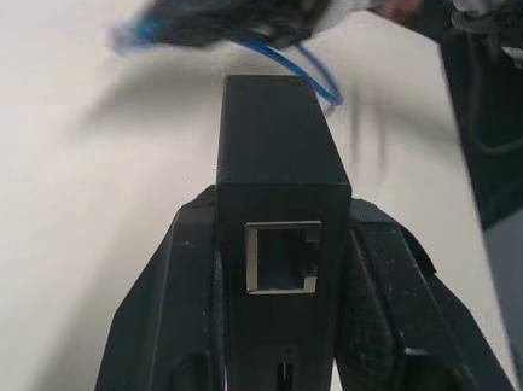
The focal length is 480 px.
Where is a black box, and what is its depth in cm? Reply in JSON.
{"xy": [279, 237], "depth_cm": 7.3}
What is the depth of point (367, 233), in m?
0.077
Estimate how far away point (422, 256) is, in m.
0.073
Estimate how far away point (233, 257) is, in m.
0.074
